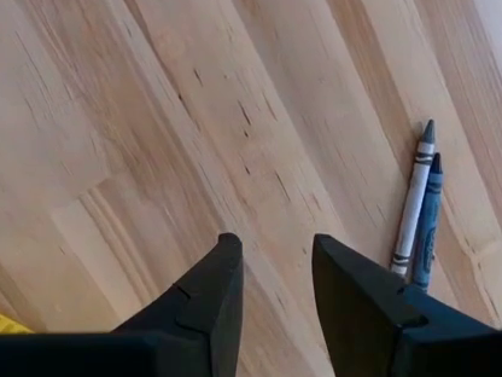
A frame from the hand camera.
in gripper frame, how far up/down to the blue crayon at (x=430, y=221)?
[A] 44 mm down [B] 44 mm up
A
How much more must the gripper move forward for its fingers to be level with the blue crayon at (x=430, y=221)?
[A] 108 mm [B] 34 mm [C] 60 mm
A
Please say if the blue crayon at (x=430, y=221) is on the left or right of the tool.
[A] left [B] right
B
